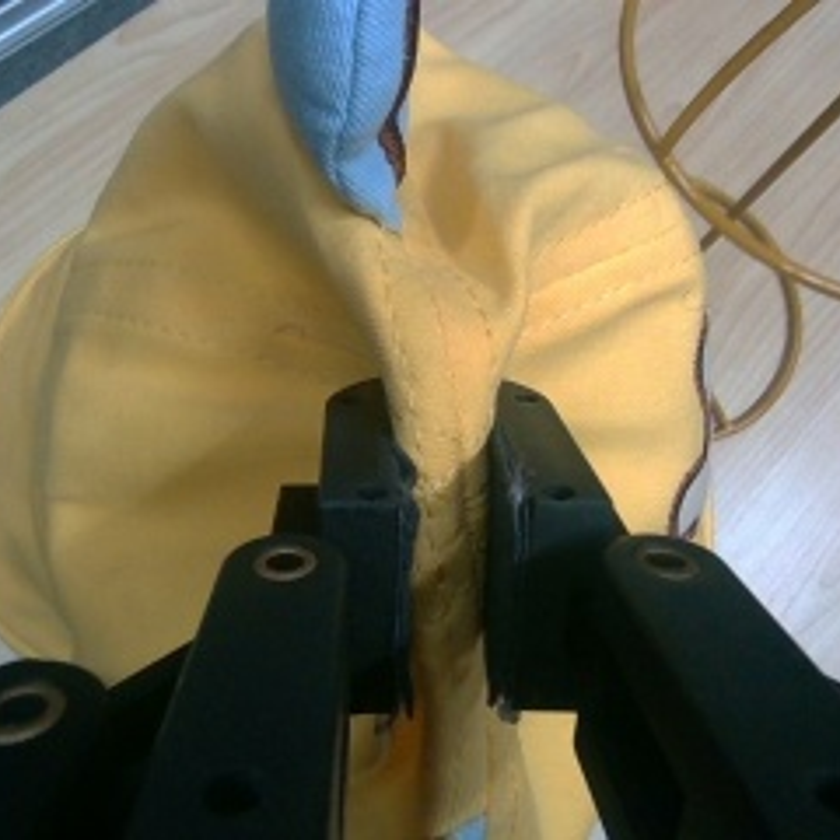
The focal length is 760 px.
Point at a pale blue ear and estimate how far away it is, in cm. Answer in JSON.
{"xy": [341, 43], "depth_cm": 8.5}
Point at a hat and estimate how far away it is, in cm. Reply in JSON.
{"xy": [229, 299], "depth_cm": 13.3}
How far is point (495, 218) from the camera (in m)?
0.119
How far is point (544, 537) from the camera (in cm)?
8.0
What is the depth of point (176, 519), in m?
0.139
